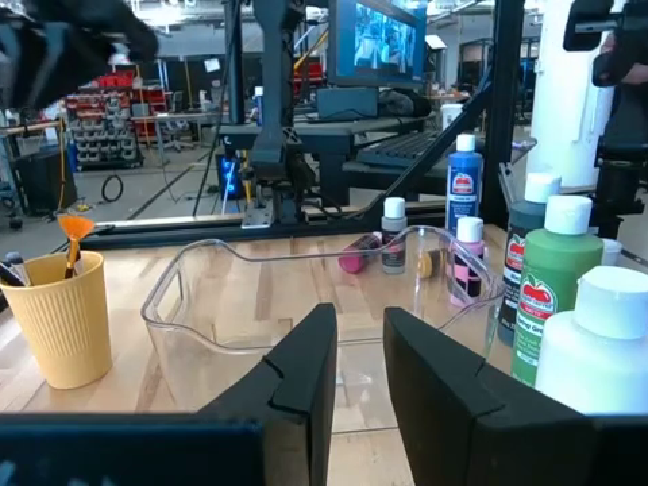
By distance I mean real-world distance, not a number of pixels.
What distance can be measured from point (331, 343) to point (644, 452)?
55mm

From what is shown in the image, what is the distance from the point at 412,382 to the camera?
8.2cm

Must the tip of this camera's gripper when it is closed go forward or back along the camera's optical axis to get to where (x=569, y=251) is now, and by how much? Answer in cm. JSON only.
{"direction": "forward", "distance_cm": 18.8}

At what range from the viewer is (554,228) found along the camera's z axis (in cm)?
31.4

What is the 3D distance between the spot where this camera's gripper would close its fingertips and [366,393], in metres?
0.220

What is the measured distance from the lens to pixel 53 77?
0.376m

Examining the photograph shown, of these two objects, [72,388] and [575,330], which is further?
[72,388]

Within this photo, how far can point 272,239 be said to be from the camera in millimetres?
721

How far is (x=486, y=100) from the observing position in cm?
70.6

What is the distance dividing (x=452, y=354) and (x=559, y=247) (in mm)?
267

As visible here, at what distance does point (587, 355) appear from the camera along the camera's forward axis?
185mm

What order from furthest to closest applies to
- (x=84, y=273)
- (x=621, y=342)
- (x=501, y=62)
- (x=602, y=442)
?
1. (x=501, y=62)
2. (x=84, y=273)
3. (x=621, y=342)
4. (x=602, y=442)

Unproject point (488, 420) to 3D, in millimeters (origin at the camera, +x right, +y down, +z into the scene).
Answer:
(21, 23, 56)

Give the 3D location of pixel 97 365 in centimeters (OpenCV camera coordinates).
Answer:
(-20.7, 11.2, 39.3)

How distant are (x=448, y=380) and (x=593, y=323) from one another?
0.156 m

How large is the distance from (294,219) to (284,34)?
0.948 feet

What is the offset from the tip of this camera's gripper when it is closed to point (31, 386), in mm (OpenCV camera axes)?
(-274, 110, 279)

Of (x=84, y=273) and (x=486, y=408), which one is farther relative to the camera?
(x=84, y=273)

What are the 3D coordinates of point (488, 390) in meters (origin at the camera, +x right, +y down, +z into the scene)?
(0.024, 0.022, 0.064)

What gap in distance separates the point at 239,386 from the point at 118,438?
0.103 ft

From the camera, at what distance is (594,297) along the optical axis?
7.36 inches

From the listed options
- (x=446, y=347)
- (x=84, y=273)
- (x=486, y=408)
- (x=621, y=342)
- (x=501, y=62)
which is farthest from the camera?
(x=501, y=62)

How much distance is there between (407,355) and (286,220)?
0.678 meters

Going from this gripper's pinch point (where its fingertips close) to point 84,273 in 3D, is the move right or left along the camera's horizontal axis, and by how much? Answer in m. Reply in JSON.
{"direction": "left", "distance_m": 0.219}

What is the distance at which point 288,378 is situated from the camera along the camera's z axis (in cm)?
6.8

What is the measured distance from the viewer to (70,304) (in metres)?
0.370
